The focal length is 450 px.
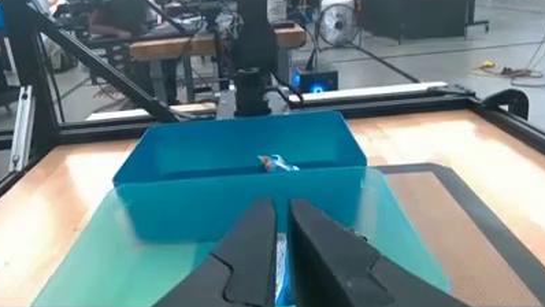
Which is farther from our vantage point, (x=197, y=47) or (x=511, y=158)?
(x=197, y=47)

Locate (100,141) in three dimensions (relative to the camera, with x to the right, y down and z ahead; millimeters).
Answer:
(-310, -21, 769)

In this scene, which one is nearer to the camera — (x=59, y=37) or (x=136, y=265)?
(x=136, y=265)

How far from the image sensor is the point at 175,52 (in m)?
1.859

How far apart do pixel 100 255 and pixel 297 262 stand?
0.328 metres

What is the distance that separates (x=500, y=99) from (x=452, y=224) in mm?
362

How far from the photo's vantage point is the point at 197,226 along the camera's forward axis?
439 millimetres

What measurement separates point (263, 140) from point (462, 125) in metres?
0.323

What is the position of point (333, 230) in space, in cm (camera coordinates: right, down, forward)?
(1.1, 1.5, 8.4)

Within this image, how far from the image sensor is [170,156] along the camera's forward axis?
0.605m

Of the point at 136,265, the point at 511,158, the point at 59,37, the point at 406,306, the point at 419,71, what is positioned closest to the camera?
the point at 406,306

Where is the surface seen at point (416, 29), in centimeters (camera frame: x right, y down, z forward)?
(177.2, -153.5, 548.8)

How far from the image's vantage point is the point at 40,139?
2.410 feet

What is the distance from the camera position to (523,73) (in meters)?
4.215

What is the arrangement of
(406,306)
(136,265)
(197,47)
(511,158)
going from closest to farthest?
1. (406,306)
2. (136,265)
3. (511,158)
4. (197,47)

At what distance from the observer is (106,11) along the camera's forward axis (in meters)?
2.077

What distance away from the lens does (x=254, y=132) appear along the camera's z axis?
59.6cm

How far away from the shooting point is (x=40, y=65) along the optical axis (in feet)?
2.324

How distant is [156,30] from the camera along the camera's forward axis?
2.081m

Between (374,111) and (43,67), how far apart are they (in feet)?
1.883

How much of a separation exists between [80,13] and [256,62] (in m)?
1.649

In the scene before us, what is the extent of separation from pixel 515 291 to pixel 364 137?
0.361m

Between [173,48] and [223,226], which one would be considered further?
[173,48]
